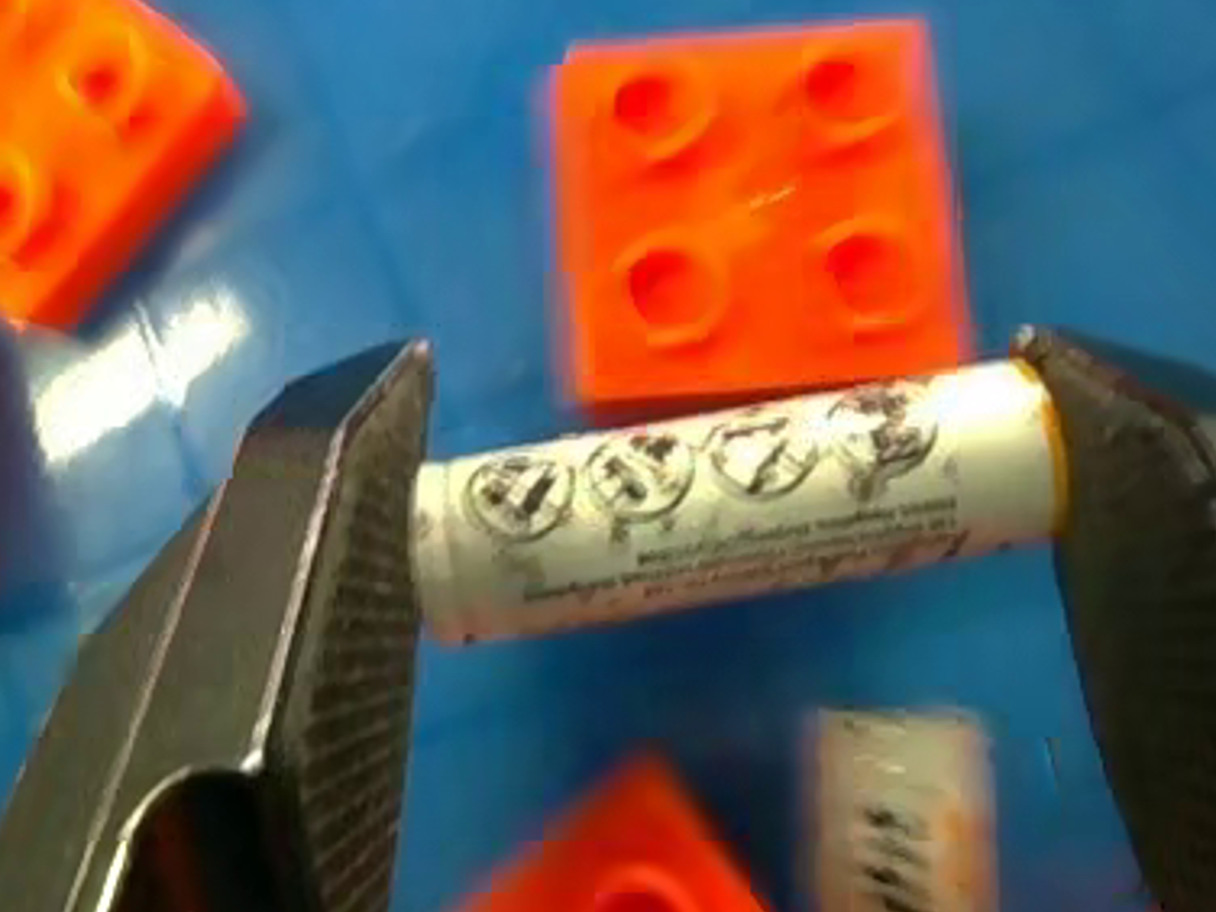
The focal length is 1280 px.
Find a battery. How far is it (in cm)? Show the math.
Location: (732, 496)
Endpoints: (720, 412), (753, 593)
Apparent size = sqrt((753 - 720)**2 + (593 - 412)**2) = 184 px
Real size ~ 1.4 cm
Distance from the camera = focal length * real size / apparent size = 1280 * 1.4 / 184 = 9.7 cm
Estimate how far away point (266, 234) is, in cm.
13.4
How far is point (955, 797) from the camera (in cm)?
11.1
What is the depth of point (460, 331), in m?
0.130
